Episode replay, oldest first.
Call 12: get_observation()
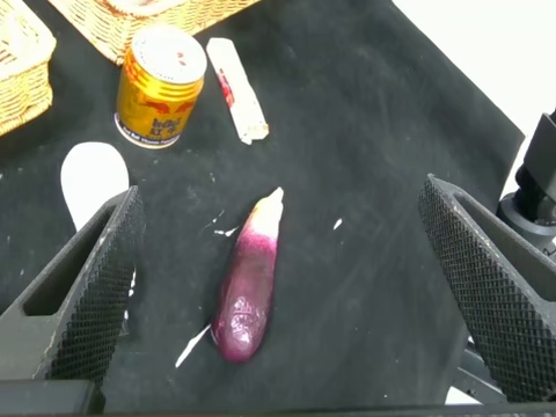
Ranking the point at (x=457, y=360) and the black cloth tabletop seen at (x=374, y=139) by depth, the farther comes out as the black cloth tabletop seen at (x=374, y=139).
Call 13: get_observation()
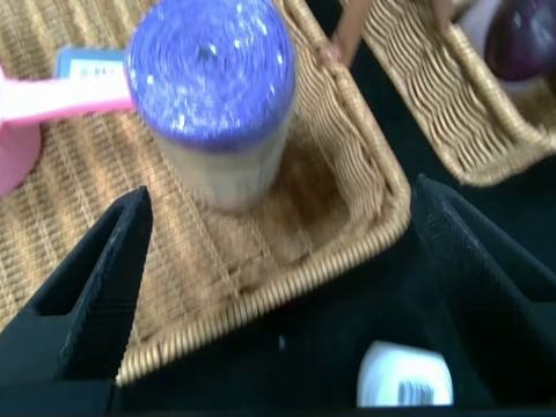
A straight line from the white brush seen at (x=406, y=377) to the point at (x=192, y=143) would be 16.6 centimetres long.
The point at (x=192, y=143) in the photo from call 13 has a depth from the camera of 10.9 centimetres.
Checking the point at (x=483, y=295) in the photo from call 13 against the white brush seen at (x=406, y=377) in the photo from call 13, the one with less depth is the point at (x=483, y=295) in the photo from call 13.
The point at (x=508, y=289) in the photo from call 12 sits 9.1 centimetres from the camera.
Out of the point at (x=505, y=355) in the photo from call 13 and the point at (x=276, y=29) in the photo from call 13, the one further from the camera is the point at (x=276, y=29) in the photo from call 13.
